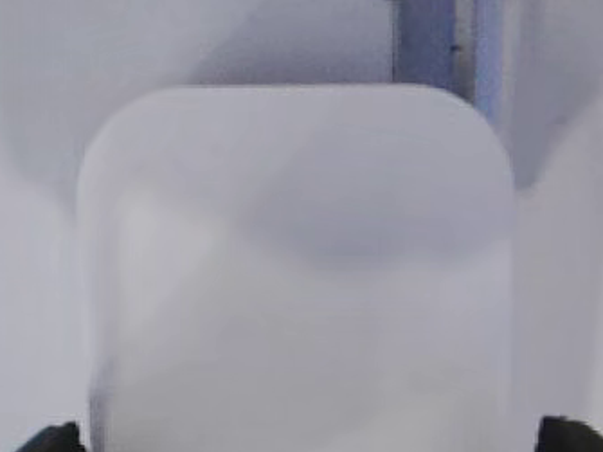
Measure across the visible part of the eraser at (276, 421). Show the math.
Physical size ≈ 6.2 cm
Opposite edges: (91, 415), (501, 430)
Size in the image = √((501 - 91)² + (430 - 415)²) = 410 px
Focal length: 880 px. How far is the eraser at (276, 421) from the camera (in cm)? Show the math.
Distance from the camera = focal length · physical size / size in the image = 880 · 6.2 / 410 = 13.3 cm
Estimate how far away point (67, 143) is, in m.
0.150
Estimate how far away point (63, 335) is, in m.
0.158
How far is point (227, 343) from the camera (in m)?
0.129
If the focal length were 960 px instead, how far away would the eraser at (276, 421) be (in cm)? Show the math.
Distance from the camera = focal length · physical size / size in the image = 960 · 6.2 / 410 = 14.5 cm
